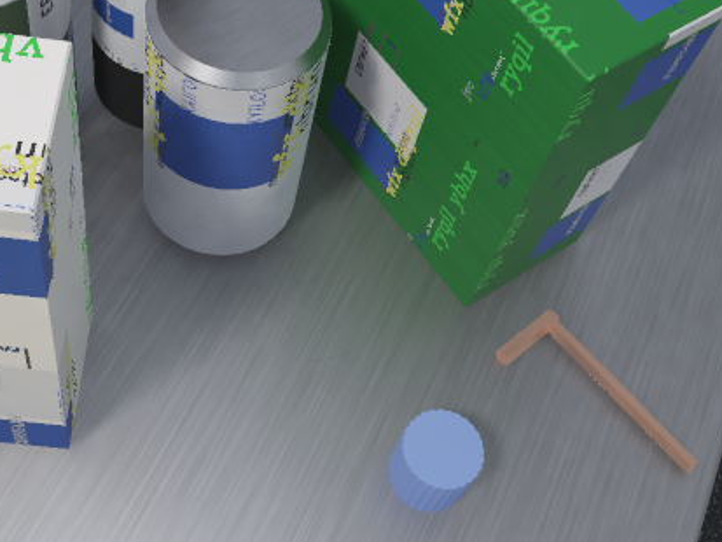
**Question:** the hex key @ (600, 378) further than 68 cm from cam
Return JSON.
**Answer:** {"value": false}

**Question:** How far apart, point to point, are the cap @ (436, 460) and the box @ (472, 16) (cm)? Return JSON.
**Answer:** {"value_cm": 16.1}

**Question:** Depth of pixel (556, 95) from the viewer (cm)? Return JSON.
**Answer:** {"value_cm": 37.1}

**Question:** Need depth of the box @ (472, 16) from the camera. Measure in cm. Return JSON.
**Answer:** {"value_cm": 38.7}

